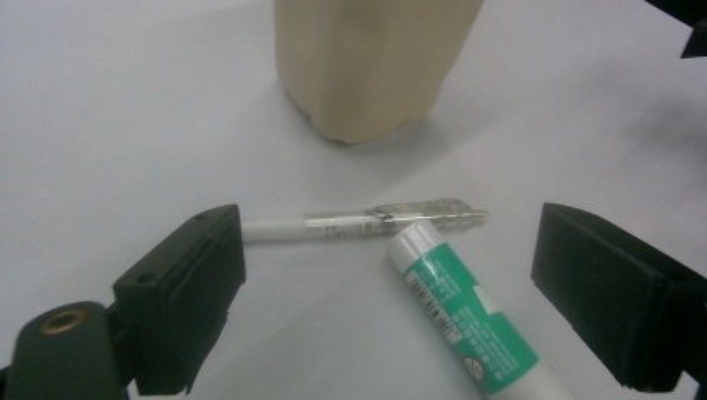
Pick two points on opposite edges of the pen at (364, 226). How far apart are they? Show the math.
Actual span ≈ 1.3 cm
Opposite edges: (363, 210), (365, 237)
Apparent span = √((365 - 363)² + (237 - 210)²) = 27 px
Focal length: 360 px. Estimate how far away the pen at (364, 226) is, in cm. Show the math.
Depth = focal length · actual span / apparent span = 360 · 1.3 / 27 = 17.3 cm
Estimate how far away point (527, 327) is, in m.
0.170
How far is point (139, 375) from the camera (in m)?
0.064
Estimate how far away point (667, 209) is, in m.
0.228
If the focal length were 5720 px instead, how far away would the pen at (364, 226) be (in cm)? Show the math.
Depth = focal length · actual span / apparent span = 5720 · 1.3 / 27 = 275.4 cm
